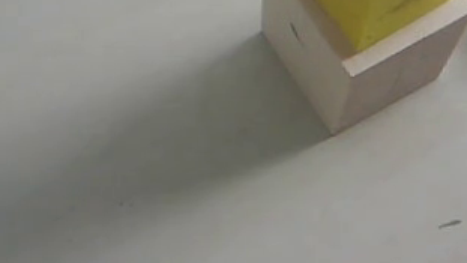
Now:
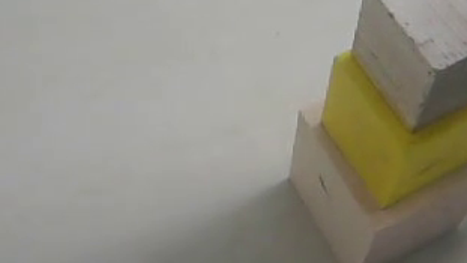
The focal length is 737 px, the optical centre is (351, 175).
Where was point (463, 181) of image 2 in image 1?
[442, 20]
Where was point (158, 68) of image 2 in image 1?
out of view
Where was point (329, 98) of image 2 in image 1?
out of view
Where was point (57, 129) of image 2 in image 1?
out of view
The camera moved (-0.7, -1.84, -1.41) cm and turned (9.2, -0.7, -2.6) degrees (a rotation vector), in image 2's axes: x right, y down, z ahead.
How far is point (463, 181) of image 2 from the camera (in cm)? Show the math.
In image 1: (442, 20)
Lens distortion: small
Without the rotation = (442, 20) rotated by (-9.2, 0.7, 2.6) degrees = (453, 145)
Shift in y = 145 - 181 = -36 px
Pixels from centre = 145 - 175 = -30 px
Depth = (focal length × move down - pixels from centre × move ahead) / shift = (737 × (-1.84) - (-30) × (-1.41)) / (-36) = (-1356.08 - 42.3) / (-36) = -1398.38 / (-36) = 38.8 cm
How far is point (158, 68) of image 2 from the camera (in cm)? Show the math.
In image 1: out of view, so can't triangulate
Depth ≈ 49.6 cm
